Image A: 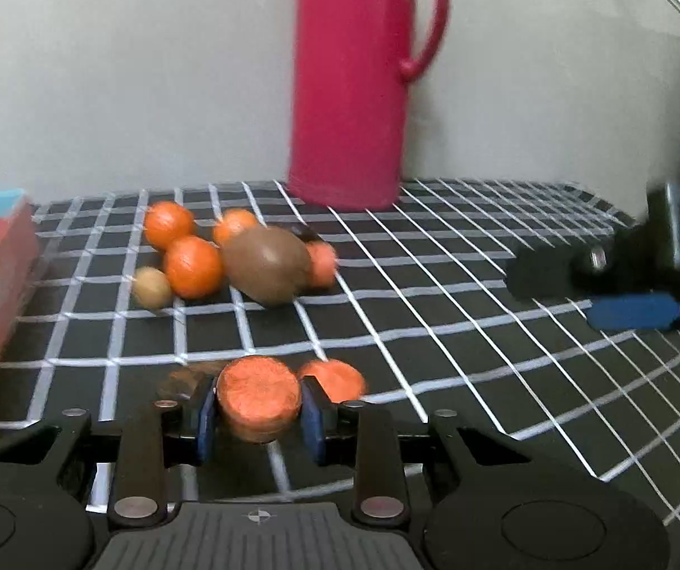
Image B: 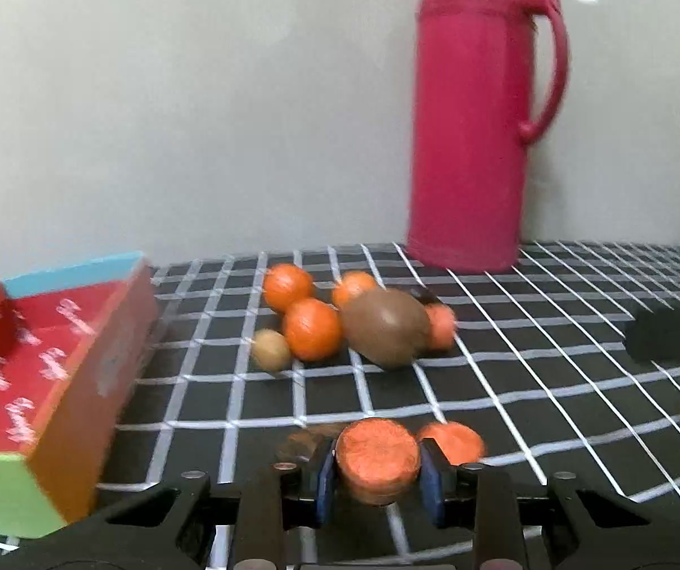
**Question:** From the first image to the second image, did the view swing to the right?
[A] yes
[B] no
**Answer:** [B] no

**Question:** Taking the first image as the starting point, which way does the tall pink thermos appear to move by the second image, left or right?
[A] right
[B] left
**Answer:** [A] right

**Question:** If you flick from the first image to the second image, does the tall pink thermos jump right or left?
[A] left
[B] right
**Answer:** [B] right

